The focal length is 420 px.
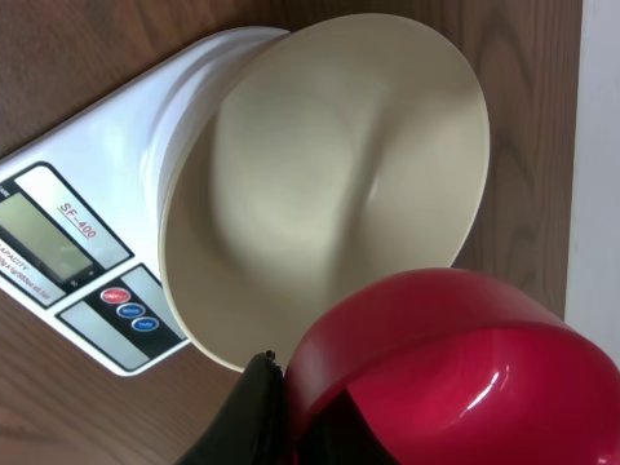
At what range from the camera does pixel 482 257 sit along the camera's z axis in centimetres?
45.4

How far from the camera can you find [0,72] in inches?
6.99

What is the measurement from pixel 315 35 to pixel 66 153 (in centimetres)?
12.6

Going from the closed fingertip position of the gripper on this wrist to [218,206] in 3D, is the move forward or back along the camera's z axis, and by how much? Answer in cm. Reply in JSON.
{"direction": "forward", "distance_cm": 12.7}

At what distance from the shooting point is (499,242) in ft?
1.51

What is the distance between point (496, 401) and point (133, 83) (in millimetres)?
190

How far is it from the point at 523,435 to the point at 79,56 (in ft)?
0.74

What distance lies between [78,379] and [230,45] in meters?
0.23

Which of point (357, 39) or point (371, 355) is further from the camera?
point (357, 39)

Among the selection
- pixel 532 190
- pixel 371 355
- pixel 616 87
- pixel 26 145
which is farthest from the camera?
pixel 532 190

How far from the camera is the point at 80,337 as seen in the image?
238mm

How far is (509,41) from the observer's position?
1.085ft

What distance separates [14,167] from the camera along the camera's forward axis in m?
0.18

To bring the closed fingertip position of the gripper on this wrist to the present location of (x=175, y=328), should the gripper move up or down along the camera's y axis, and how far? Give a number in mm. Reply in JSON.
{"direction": "down", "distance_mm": 27}

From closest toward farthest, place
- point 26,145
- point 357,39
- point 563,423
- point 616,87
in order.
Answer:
1. point 563,423
2. point 357,39
3. point 26,145
4. point 616,87

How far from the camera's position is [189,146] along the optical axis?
0.13m

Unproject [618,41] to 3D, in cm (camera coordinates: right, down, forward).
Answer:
(25.7, -15.9, 35.7)

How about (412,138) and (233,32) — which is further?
(412,138)

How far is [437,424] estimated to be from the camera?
4.34 inches

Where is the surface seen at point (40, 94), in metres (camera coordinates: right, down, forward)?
(-0.125, -0.064, 0.188)

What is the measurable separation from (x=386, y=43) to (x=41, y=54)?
152 millimetres

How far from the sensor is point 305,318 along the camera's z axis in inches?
9.22

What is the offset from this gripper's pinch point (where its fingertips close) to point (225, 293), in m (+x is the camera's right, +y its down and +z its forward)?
(-0.038, -0.003, 0.114)

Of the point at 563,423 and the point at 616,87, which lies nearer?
the point at 563,423

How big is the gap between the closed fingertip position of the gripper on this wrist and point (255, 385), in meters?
0.02

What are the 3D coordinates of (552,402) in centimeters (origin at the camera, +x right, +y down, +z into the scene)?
(5.9, 4.1, 10.3)

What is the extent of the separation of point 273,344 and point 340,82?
136 millimetres
